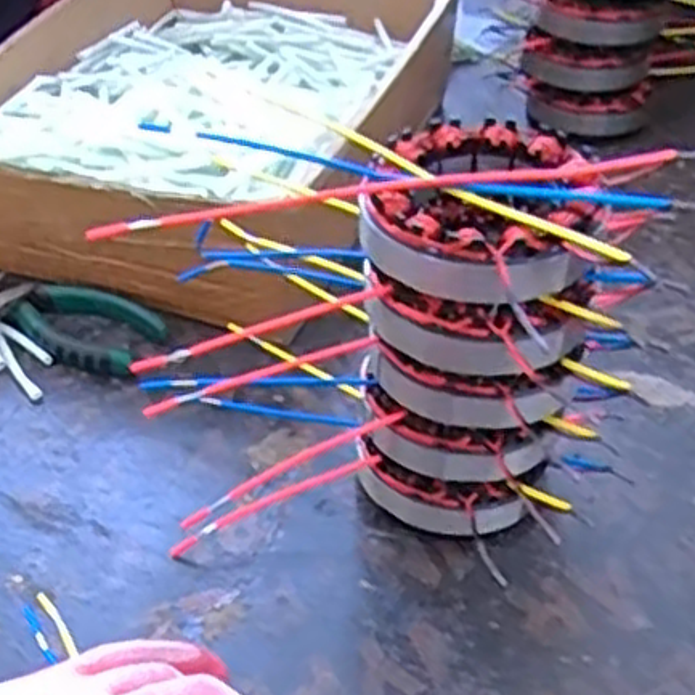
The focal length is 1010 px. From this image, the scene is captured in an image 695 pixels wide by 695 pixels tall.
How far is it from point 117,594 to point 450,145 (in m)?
0.23

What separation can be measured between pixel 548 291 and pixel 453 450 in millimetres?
91

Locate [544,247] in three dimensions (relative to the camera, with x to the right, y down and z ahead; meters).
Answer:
(0.066, -0.033, 0.350)

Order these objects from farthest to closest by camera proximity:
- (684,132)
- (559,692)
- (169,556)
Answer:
(684,132)
(169,556)
(559,692)

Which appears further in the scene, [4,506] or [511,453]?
[4,506]

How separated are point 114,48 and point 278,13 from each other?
0.12 meters

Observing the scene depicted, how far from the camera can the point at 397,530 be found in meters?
0.46

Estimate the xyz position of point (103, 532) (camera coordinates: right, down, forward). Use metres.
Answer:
(-0.111, 0.084, 0.452)

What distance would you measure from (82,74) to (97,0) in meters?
0.06

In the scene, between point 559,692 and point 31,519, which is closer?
point 559,692

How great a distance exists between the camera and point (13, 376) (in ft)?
1.74

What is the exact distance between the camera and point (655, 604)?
43.2 centimetres

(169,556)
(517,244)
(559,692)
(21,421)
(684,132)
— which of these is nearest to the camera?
(517,244)

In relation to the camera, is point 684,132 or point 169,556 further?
point 684,132

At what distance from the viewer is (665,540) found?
18.05 inches

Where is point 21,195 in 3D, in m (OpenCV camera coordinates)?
(-0.177, -0.083, 0.542)

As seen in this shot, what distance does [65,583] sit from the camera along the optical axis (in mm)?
429

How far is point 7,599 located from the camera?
1.384 ft

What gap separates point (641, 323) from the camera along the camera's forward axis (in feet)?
1.88

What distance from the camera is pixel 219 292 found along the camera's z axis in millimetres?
539

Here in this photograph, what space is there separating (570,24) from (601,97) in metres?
0.06

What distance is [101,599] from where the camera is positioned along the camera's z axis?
1.395 ft

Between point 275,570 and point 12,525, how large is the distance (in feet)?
0.41
